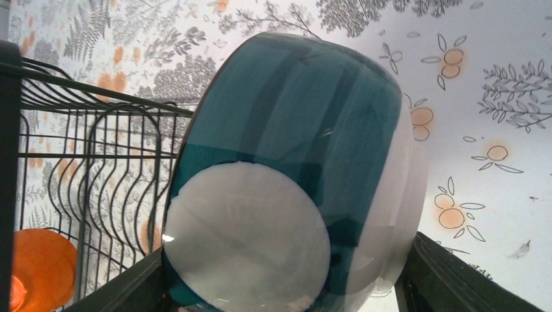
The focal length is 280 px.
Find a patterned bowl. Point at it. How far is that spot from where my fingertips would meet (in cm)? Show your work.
Where the fingertips would meet: pixel (282, 257), depth ≈ 9.5 cm
Patterned bowl: pixel (295, 203), depth ≈ 7.0 cm
Ahead = object depth - fingertip depth = 7.0 - 9.5 = -2.5 cm
Right of the fingertips ≈ 0.3 cm
Down from the fingertips ≈ -2.3 cm
Total distance = √(ahead² + right² + down²) = √((-2.5)² + 0.3² + (-2.3)²) = 3.4 cm
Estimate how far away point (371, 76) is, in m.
0.080
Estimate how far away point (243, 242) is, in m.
0.071
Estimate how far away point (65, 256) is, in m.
0.362
